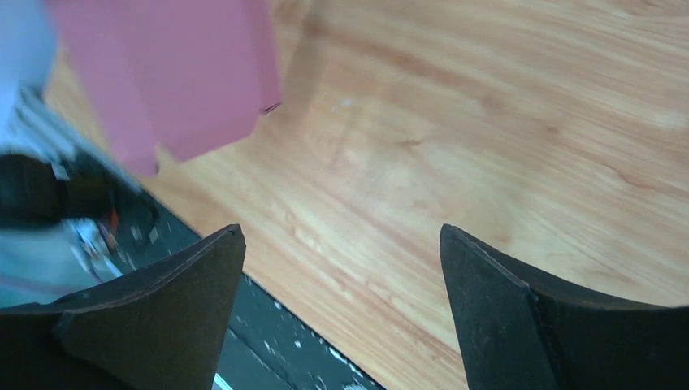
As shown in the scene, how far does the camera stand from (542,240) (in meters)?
0.262

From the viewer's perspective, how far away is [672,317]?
0.044 metres

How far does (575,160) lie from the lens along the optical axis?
0.831 feet

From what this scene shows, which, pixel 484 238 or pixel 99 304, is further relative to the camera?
pixel 484 238

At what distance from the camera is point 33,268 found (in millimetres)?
566

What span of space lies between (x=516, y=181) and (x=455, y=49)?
12.0cm

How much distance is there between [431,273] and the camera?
297 millimetres

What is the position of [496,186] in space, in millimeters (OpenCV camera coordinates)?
(123, -5, 276)

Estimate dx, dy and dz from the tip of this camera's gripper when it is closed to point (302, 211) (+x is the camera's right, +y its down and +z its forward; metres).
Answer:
(-0.033, 0.001, 0.204)

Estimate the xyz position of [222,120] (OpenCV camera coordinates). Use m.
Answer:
(-0.085, -0.052, 0.249)

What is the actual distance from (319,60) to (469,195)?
0.194 metres

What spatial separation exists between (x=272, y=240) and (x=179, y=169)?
16.2 centimetres

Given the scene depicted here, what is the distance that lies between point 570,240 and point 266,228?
27.5 cm

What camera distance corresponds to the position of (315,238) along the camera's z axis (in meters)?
0.347

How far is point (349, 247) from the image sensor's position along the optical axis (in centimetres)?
33.0

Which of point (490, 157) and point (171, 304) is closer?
point (171, 304)

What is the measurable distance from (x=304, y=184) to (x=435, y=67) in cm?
16.3

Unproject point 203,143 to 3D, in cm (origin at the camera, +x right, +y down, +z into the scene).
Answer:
(-9.8, -3.6, 24.9)

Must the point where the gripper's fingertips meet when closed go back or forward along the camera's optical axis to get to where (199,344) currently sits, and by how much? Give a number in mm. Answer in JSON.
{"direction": "back", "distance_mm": 46}

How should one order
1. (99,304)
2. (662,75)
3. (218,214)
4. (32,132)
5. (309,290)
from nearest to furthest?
(99,304) < (662,75) < (309,290) < (218,214) < (32,132)

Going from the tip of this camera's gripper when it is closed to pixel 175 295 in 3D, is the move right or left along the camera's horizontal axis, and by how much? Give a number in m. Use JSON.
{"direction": "left", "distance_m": 0.036}

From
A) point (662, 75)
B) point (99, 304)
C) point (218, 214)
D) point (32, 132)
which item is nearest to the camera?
point (99, 304)

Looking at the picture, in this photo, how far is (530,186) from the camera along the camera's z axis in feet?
0.872

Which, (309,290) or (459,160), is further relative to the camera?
(309,290)

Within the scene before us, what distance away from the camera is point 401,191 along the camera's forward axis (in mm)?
310

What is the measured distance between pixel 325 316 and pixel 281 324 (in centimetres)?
5.2

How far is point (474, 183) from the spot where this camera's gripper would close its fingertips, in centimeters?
17.8
